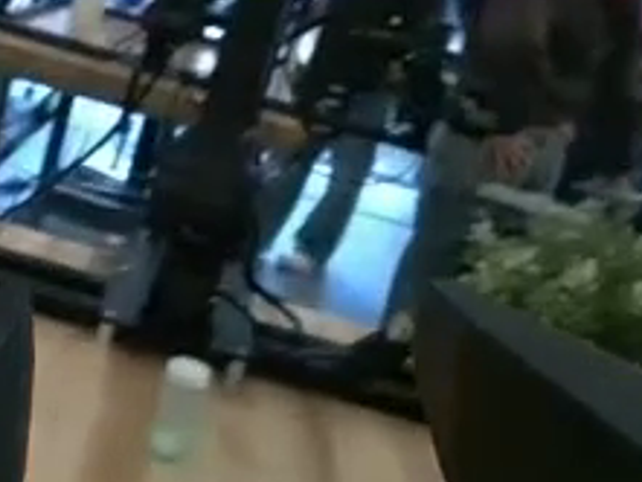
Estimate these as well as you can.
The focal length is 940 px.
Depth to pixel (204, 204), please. 73.5 cm
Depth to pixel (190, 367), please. 61.5 cm
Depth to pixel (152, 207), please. 75.7 cm
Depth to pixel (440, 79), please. 210.0 cm
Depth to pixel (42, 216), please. 281.3 cm
